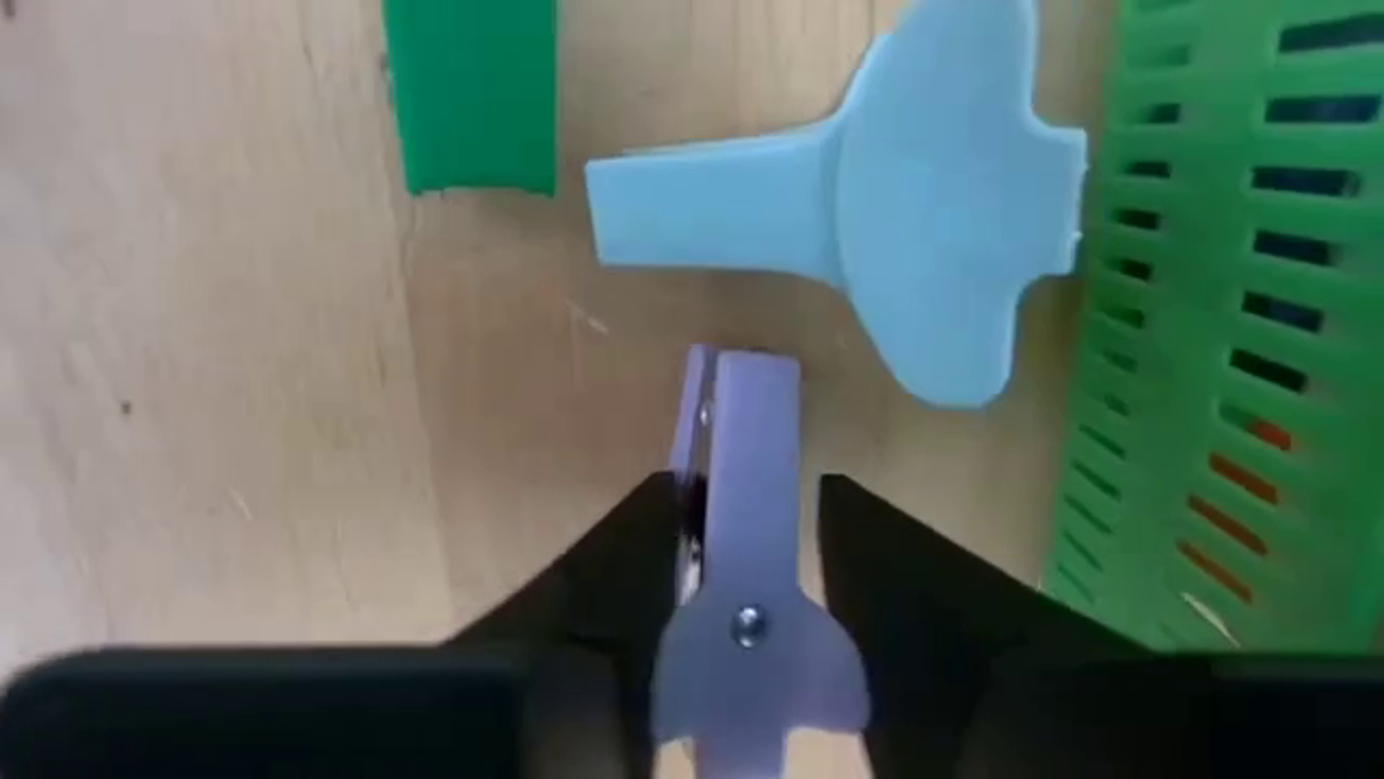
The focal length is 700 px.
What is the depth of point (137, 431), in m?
0.093
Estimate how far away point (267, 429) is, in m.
0.097
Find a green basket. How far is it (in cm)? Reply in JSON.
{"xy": [1218, 548], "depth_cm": 8.9}
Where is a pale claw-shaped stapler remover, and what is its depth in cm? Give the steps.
Location: (905, 202)
Endpoints: (812, 124), (947, 403)
Size in pixels = √((947 - 812)² + (403 - 124)²) = 310 px
Actual size ≈ 3.0 cm
Depth = focal length × actual size / size in pixels = 700 × 3.0 / 310 = 6.8 cm
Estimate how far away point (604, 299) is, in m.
0.101
